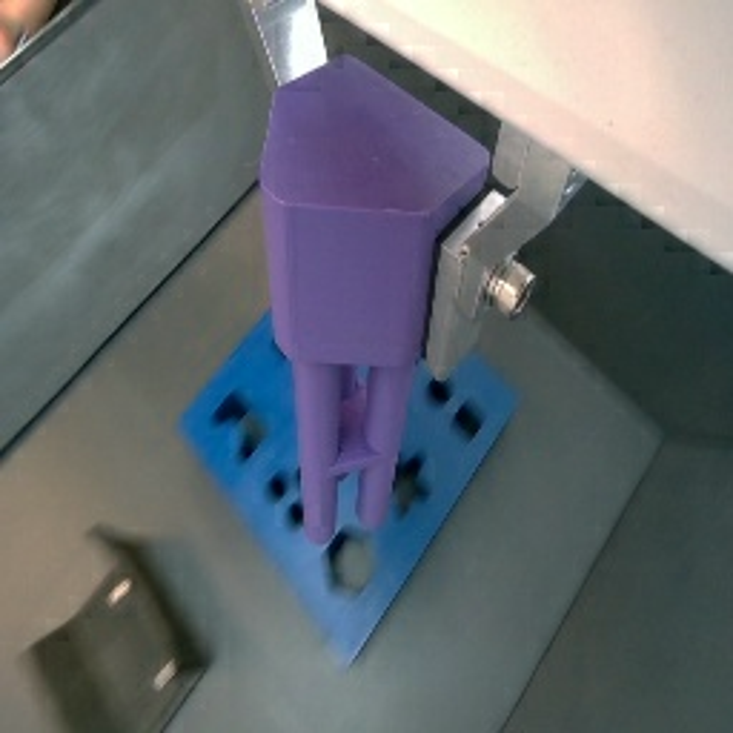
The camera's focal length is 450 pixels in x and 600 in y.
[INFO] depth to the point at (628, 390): 17.3 inches
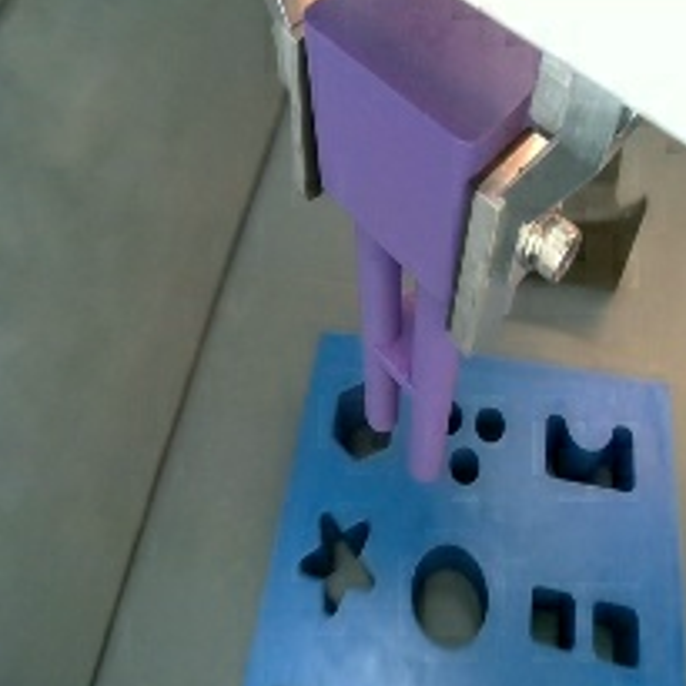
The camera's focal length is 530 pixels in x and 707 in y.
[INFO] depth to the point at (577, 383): 12.9 inches
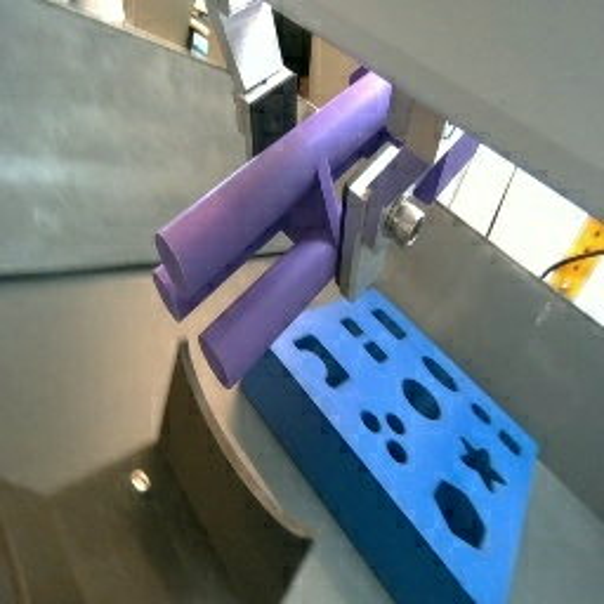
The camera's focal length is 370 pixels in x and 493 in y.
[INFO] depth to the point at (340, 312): 16.0 inches
